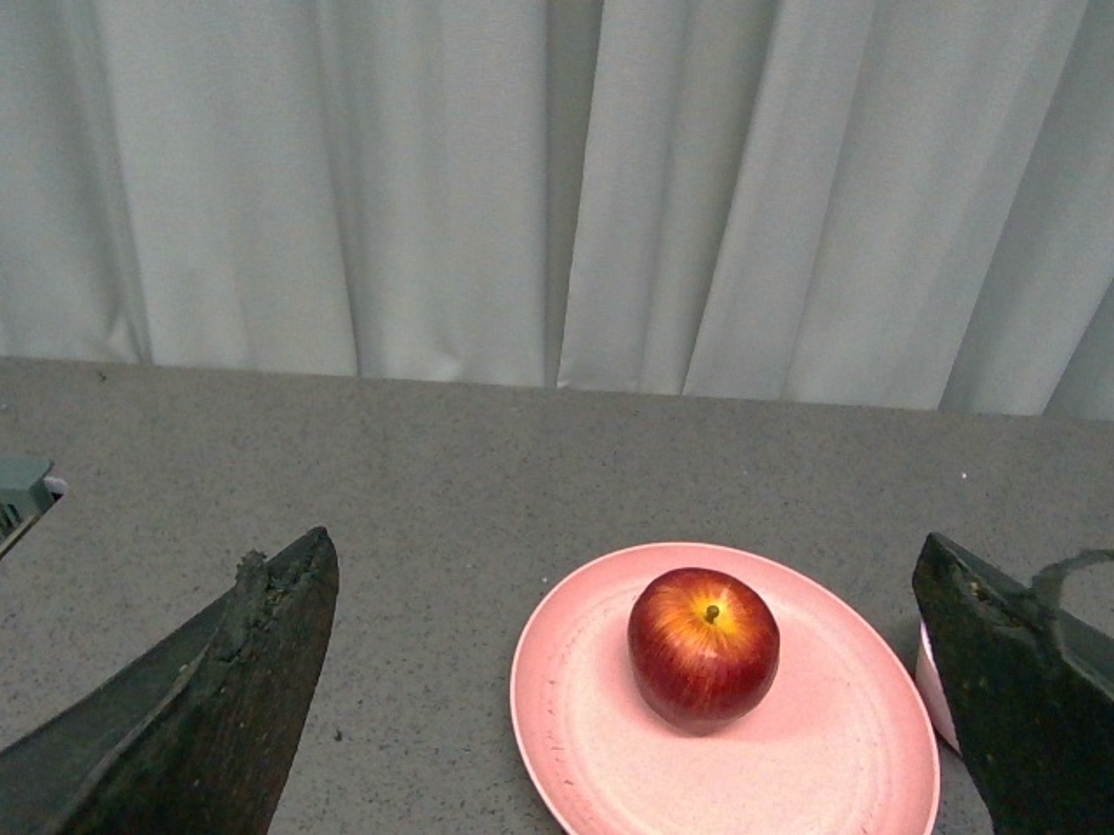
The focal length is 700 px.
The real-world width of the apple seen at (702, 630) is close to 3.1 in.
